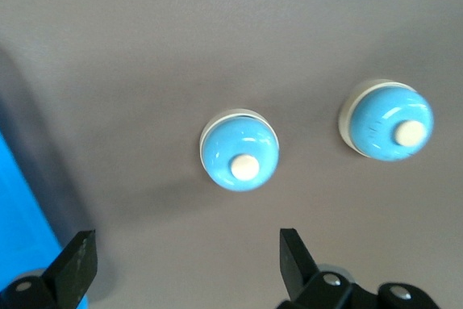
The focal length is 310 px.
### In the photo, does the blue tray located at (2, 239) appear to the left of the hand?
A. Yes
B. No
A

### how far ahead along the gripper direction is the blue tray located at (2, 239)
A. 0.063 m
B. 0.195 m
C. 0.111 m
C

